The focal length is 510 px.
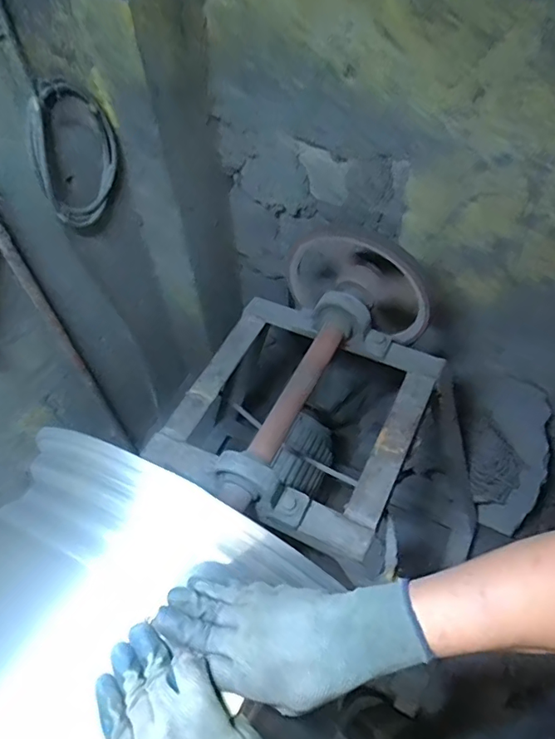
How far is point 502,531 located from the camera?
3.807ft

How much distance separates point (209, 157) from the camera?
1021 millimetres

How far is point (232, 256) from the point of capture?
1215mm

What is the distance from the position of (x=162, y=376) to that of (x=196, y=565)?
90.0 cm

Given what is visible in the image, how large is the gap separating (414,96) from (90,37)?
1.601 feet

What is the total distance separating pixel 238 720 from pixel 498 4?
0.80 metres

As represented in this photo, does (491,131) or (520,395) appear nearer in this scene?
(491,131)

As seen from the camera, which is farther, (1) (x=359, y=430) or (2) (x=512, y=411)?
(1) (x=359, y=430)

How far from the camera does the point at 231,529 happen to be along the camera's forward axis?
44.4 cm

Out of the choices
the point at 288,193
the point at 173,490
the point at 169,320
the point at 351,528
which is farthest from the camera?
the point at 169,320

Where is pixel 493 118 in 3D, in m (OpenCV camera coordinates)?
(0.316, -0.368, 0.751)

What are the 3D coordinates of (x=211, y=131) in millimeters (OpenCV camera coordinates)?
(-125, -449, 966)

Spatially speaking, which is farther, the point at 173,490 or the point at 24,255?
the point at 24,255

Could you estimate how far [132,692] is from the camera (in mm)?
368

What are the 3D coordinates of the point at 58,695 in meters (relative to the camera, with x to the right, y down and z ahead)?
(-0.165, 0.246, 0.386)

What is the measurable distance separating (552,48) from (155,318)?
0.89 meters

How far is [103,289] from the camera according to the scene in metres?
1.00

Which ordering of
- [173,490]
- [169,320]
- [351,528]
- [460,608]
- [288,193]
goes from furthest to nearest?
1. [169,320]
2. [288,193]
3. [351,528]
4. [173,490]
5. [460,608]

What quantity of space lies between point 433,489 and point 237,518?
32.23 inches

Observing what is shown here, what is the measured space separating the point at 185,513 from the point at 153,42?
70.0 centimetres

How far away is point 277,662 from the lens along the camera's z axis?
0.36 metres

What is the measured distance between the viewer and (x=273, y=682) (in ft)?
1.16

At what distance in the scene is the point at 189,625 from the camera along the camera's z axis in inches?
15.56
